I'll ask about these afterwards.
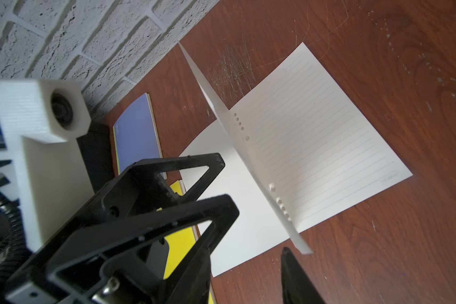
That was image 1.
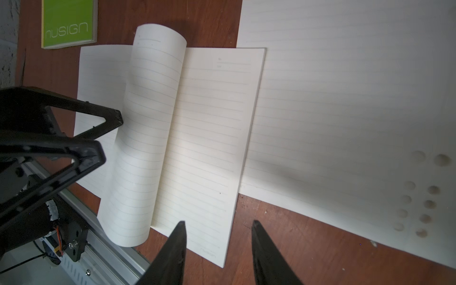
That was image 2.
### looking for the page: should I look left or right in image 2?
left

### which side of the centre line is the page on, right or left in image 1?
right

